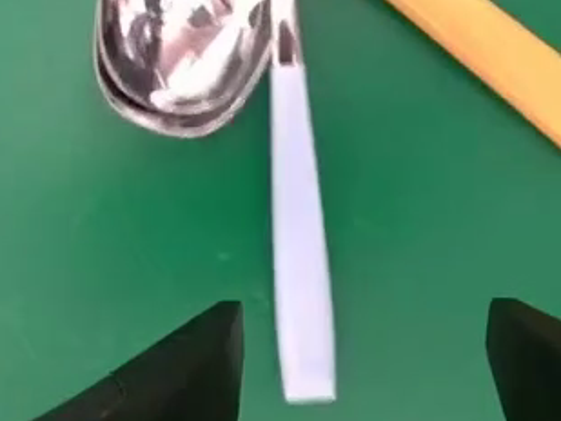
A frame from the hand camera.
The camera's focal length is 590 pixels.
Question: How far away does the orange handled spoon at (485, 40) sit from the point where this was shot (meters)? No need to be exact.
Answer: 0.14 meters

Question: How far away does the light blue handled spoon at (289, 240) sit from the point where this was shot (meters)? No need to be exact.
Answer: 0.15 meters

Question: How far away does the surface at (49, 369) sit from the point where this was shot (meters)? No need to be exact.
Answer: 0.16 meters

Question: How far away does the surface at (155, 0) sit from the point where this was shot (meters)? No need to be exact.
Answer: 0.12 meters

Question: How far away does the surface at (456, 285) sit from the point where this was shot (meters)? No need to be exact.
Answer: 0.17 meters

